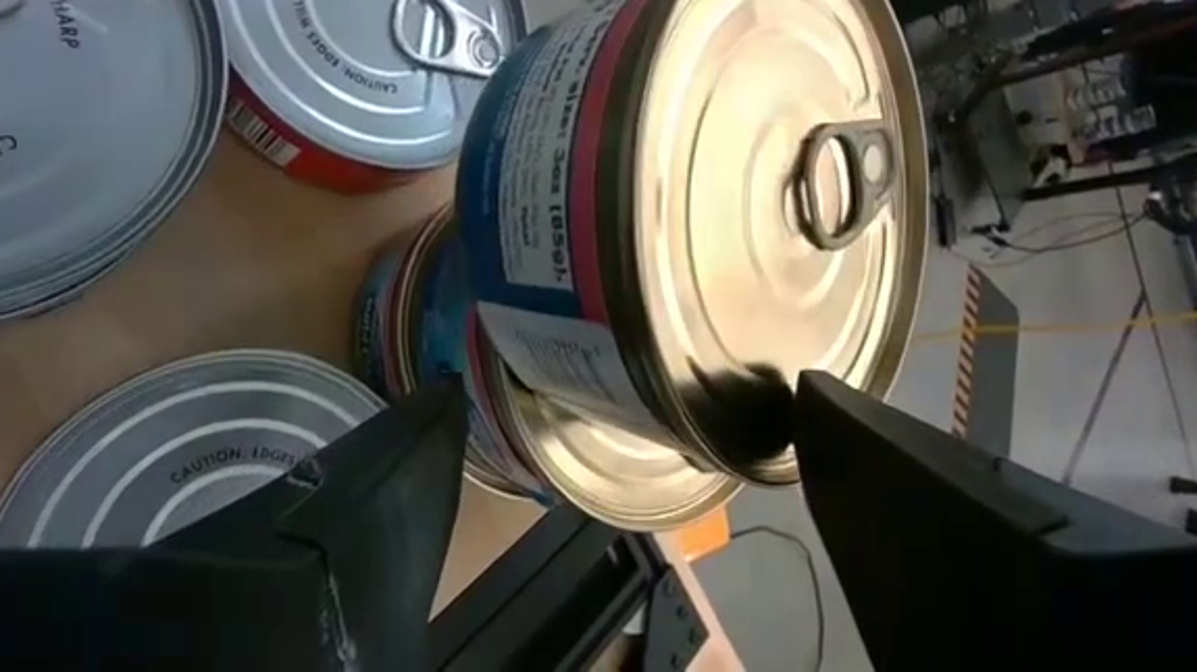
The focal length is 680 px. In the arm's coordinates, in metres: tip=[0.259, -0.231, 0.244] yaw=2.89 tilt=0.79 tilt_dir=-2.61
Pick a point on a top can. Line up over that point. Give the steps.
Top can: at (698, 215)
Going straight down, the gripper lands at: (646, 407)
Gap right in the picture: about -0.006 m (as if seen from straight overhead; perspective puts the point's pixel right of the landing spot)
Gap up in the picture: about 0.026 m
Picture right, in the arm's axes = (cos(yaw), sin(yaw)) = (cos(2.89), sin(2.89)) = (-0.969, 0.249)
Picture up, in the arm's axes = (-sin(yaw), cos(yaw)) = (-0.249, -0.969)
Move = gap right * picture right + gap up * picture up = -0.006 * (-0.969, 0.249) + 0.026 * (-0.249, -0.969) = (-0.001, -0.027) m
New position = tip + move = (0.259, -0.231) + (-0.001, -0.027) = (0.258, -0.258) m
Distance to move = sqrt((-0.001)^2 + (-0.027)^2) = 0.027 m
Lined up already (within 0.02 m)? 0.027 >= 0.02, so no
